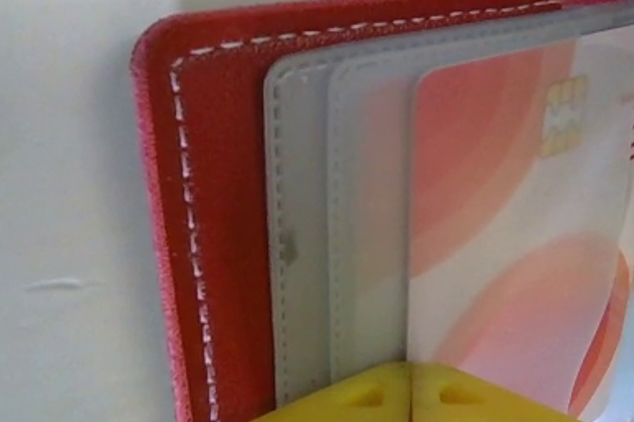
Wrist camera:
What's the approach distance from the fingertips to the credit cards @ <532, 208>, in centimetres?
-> 1.5cm.
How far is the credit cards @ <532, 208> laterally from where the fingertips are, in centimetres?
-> Right: 1.8cm.
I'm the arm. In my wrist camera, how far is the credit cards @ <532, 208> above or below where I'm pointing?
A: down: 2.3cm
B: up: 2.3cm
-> B
